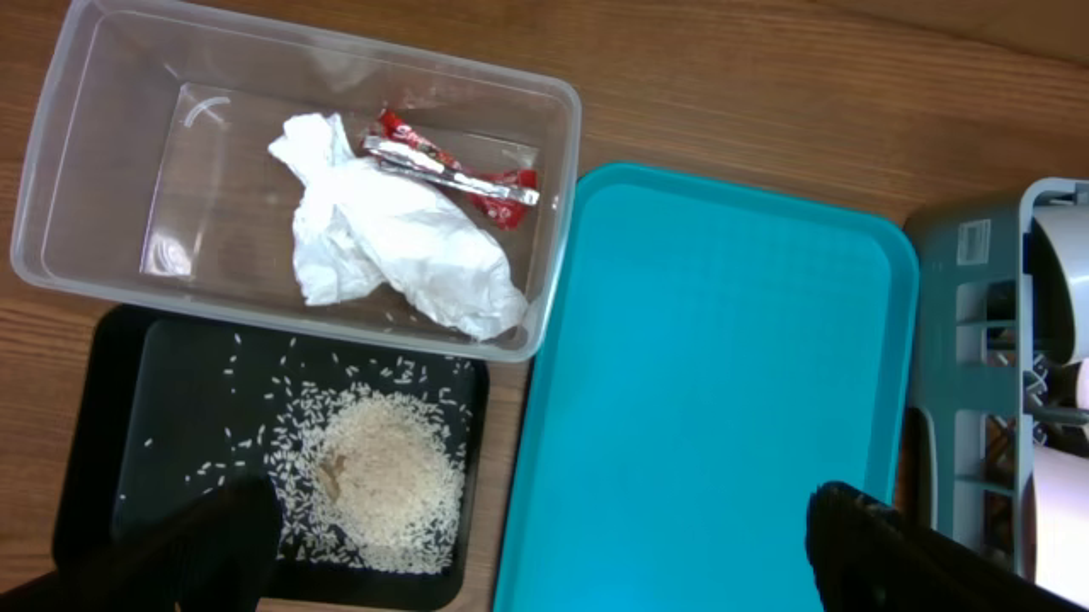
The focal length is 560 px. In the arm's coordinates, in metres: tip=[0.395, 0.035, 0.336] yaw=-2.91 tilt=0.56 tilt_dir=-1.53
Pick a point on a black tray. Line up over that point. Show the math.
Black tray: at (160, 398)
Spot straight below the gripper: (494, 388)
Gap right in the image ≈ -0.246 m
Gap up in the image ≈ -0.010 m
Image right, in the arm's axes = (cos(yaw), sin(yaw)) = (cos(-2.91), sin(-2.91)) = (-0.973, -0.230)
Image up, in the arm's axes = (-sin(yaw), cos(yaw)) = (0.230, -0.973)
Move = gap right × image right + gap up × image up = -0.246 × (-0.973, -0.230) + (-0.010) × (0.230, -0.973) = (0.237, 0.066) m
New position = tip + move = (0.395, 0.035) + (0.237, 0.066) = (0.632, 0.101) m
Length of the move = √(0.237² + 0.066²) = 0.246 m
Lined up before the move (within 0.02 m)? 0.246 ≥ 0.02, so no
